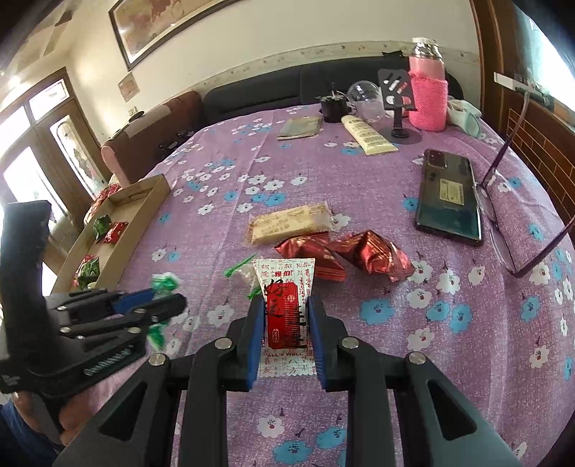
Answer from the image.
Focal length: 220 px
Prompt: Work out whether the white-and-red snack packet at (x=286, y=305) or the green candy at (x=164, y=282) is the more distant one. Answer in a sentence.
Response: The more distant is the green candy.

Prompt: Find which of the surface at (x=440, y=205) and the black stand at (x=397, y=104) lies farther from the camera. Answer in a sentence.
Response: The black stand at (x=397, y=104) is further away.

Prompt: is the surface at (x=278, y=124) closer than 110 cm to the camera
Response: Yes

Prompt: Can you measure the surface at (x=283, y=418) to the surface at (x=424, y=204)? Tell me briefly.
Response: Roughly 22.8 cm in a straight line.

